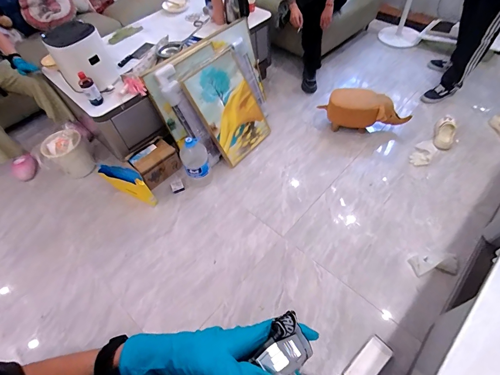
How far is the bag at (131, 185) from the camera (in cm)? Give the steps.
Opposite edges: (97, 171), (156, 199)
Real size: about 36.8 cm
Size in the image = sqrt((156 - 97)^2 + (199 - 171)^2) = 65 px
Focal length: about 300 px
Depth = focal length * real size / size in the image = 300 * 36.8 / 65 = 169.8 cm
